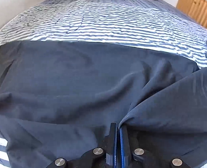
distance camera the dark grey pants seen at (77, 85)
Use m. Round it.
=> 0.19 m
For the point at (104, 52) and the striped bed cover seen at (109, 18), which is farther from the camera?
=> the striped bed cover seen at (109, 18)
I'd like the distance from the camera to the point at (29, 131). Use m. Round it.
=> 0.13 m
Measured from the camera, is the point at (151, 136) farther than the point at (81, 32)?
=> nope
